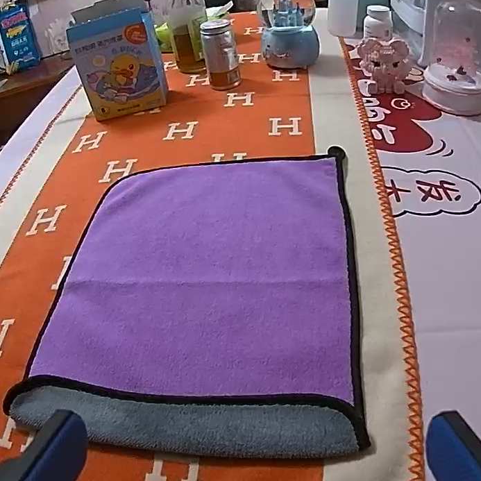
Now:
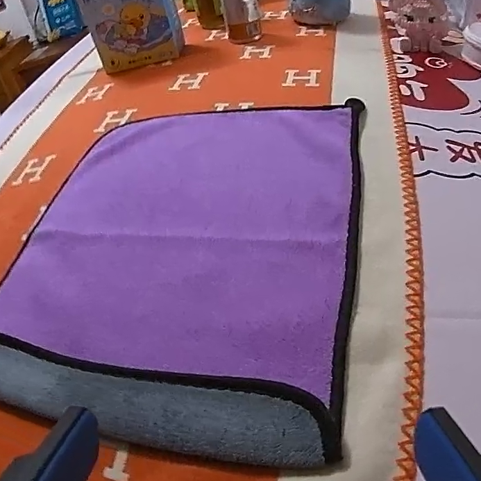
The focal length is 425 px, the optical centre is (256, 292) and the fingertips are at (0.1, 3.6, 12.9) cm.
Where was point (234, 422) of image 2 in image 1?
[285, 428]
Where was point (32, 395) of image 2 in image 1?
[104, 429]
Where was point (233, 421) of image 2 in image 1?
[285, 427]
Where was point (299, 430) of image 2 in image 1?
[336, 428]
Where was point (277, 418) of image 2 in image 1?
[318, 421]
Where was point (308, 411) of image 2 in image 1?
[341, 413]
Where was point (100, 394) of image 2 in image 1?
[168, 420]
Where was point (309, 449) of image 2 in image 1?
[346, 440]
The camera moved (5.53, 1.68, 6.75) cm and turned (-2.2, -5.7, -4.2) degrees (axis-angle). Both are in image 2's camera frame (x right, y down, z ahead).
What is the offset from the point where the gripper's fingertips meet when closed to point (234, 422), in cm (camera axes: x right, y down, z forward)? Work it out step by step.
Same point in image 1: (285, 428)
Lens distortion: small
Corrected for the turn = (285, 428) rotated by (2.2, 5.7, 4.2) degrees = (318, 415)
Parallax in x = 318 - 234 = 84 px
Pixels from centre = 318 - 256 = 62 px
Depth = (focal length * move right - pixels from centre * move ahead) / parallax = (425 * 5.53 - 62 * 6.75) / 84 = (2350.25 - 418.5) / 84 = 1931.75 / 84 = 23.0 cm
Right of the camera ≈ -1.3 cm
Down from the camera ≈ 7.3 cm
From the fingertips = (right, down, depth) - fingertips = (-1.3, 7.3, 23.0) - (0.1, 3.6, 12.9) = (-1.4, 3.7, 10.1) cm
Is that point where the fingertips would close? no
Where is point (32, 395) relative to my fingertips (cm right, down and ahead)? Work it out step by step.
Same point in image 1: (104, 429)
Lens distortion: too large to triangulate
Estimated depth ≈ 25.3 cm
Right of the camera ≈ -15.2 cm
Down from the camera ≈ 7.0 cm
From the fingertips = (right, down, depth) - fingertips = (-15.2, 7.0, 25.3) - (0.1, 3.6, 12.9) = (-15.3, 3.4, 12.4) cm
Is that point where the fingertips would close? no
